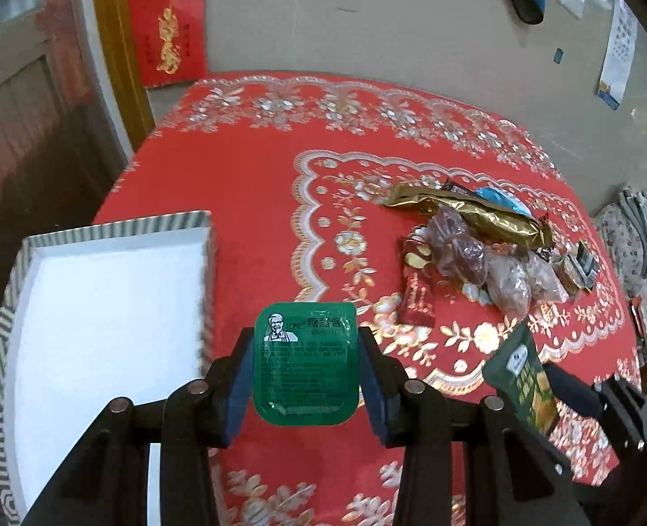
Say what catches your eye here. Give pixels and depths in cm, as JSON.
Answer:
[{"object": "striped box", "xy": [109, 234], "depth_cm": 18.7}, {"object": "red floral bench", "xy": [274, 193], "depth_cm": 27.0}, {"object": "green KFC sauce packet", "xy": [306, 363], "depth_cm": 10.5}]

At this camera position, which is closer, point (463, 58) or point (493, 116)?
point (463, 58)

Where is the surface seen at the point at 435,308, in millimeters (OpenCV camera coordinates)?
(97, 39, 223)

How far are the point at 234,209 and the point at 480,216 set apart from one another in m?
0.240

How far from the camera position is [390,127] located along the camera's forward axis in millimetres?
382

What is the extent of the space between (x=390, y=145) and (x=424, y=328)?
0.845 feet

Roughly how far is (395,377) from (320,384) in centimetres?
3.3

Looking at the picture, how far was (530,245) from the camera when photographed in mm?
213

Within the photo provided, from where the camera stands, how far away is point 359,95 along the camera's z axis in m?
0.438

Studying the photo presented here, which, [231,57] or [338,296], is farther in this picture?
[231,57]

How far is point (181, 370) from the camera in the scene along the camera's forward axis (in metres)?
0.164

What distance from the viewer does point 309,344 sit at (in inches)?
4.27

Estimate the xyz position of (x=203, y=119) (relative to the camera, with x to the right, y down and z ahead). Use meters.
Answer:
(-0.174, -0.214, 0.341)

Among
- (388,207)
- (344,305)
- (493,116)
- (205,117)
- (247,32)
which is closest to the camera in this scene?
(344,305)

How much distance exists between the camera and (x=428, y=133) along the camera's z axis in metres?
0.392

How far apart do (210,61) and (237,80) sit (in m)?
0.109

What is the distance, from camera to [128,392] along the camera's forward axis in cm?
14.6

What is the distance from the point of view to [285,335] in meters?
0.109
